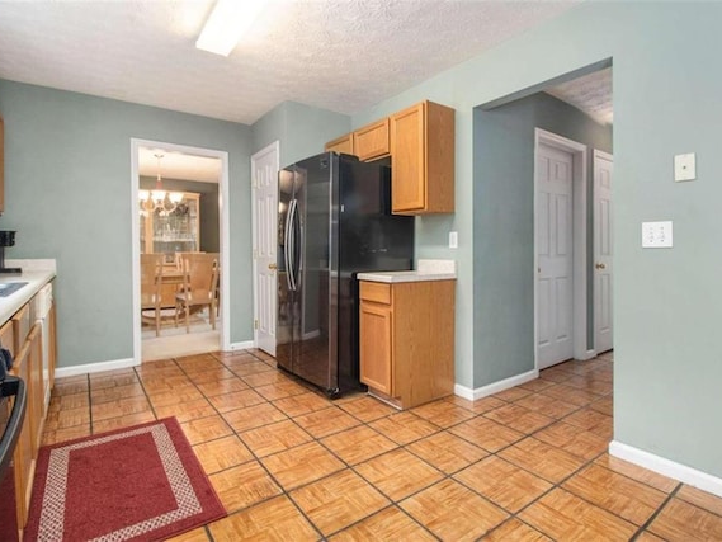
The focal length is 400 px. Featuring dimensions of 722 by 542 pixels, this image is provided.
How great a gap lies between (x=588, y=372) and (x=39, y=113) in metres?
5.00

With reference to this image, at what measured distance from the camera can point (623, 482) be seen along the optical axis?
176cm

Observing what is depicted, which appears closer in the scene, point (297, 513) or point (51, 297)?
point (297, 513)

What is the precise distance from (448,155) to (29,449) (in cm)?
273

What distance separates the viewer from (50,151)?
3340mm

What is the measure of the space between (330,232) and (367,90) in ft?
4.54

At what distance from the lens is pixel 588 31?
2.10 metres

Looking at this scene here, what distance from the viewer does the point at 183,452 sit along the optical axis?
2.10 metres

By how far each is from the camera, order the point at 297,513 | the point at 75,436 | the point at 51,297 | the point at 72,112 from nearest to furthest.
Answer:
the point at 297,513 → the point at 75,436 → the point at 51,297 → the point at 72,112

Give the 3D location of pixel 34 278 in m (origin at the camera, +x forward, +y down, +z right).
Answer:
(2.39, 0.04, -1.90)

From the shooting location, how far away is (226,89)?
3343mm

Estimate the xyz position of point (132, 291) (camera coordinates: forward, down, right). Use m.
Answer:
(3.70, 0.18, -2.06)

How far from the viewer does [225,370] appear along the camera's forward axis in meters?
3.56

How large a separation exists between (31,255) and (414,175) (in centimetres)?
309

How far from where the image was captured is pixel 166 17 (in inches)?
90.3

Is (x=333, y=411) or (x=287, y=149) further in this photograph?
(x=287, y=149)

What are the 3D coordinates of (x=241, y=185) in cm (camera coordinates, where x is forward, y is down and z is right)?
(425, -89, -125)

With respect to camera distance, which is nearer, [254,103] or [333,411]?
[333,411]

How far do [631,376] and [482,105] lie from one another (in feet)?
6.18

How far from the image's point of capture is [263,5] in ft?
7.20

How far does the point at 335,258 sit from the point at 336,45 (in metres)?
1.39

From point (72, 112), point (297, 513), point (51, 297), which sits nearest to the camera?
point (297, 513)

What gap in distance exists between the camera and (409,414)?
2.57 m
